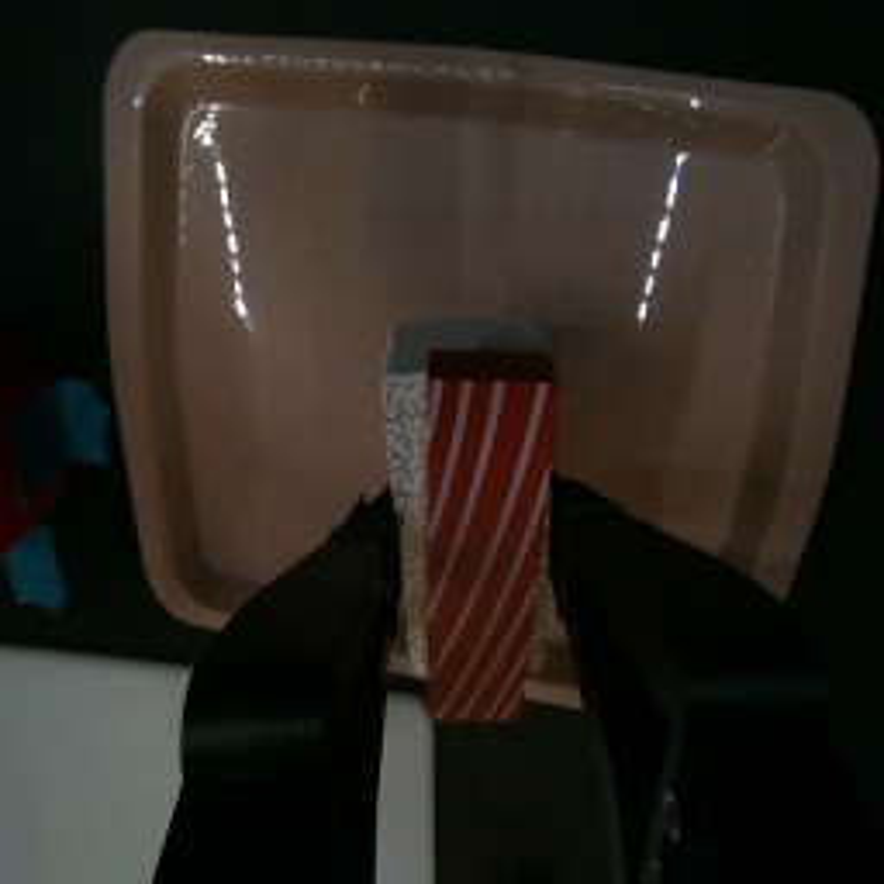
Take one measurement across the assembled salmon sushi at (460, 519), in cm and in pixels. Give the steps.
Real size ~ 3.3 cm
Edge pixels: (402, 519), (547, 519)
Size in pixels = 547 - 402 = 145 px
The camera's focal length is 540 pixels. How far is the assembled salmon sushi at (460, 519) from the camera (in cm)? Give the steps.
Distance = focal length * real size / size in pixels = 540 * 3.3 / 145 = 12.3 cm
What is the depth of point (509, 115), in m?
0.151
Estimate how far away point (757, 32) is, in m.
0.139
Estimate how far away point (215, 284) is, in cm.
17.8
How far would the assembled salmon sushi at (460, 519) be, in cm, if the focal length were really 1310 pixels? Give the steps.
Distance = focal length * real size / size in pixels = 1310 * 3.3 / 145 = 29.8 cm
